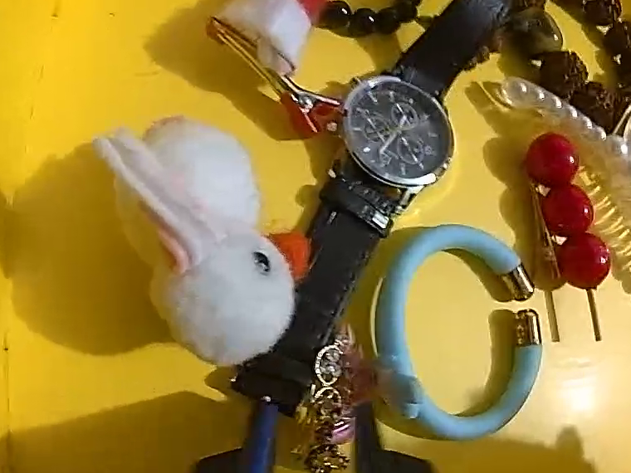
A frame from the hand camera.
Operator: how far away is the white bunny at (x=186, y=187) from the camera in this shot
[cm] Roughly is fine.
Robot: approx. 9 cm
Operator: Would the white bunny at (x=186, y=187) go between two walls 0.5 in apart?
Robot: no
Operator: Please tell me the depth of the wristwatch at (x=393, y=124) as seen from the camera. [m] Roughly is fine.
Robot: approx. 0.15 m
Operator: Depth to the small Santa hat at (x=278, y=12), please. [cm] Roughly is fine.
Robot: approx. 13 cm
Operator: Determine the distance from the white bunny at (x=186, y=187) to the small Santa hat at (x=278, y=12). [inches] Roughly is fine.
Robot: approx. 3 in
